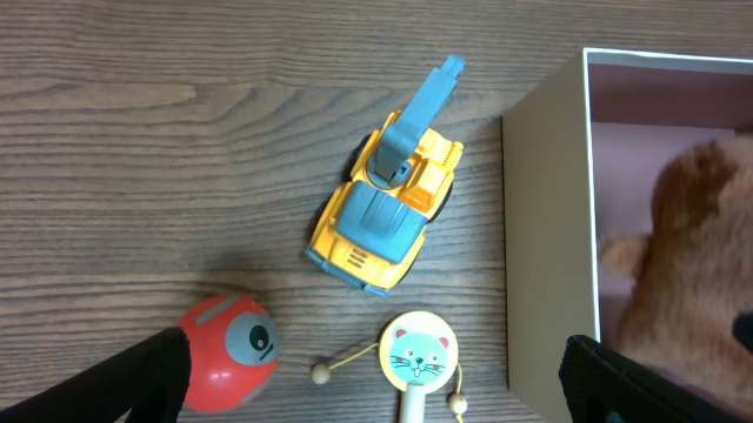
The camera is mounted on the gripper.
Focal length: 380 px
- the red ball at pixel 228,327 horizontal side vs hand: Left
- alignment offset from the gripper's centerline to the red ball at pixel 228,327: 7.3 cm to the left, then 6.2 cm down
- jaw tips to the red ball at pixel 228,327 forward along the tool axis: 7.3 cm
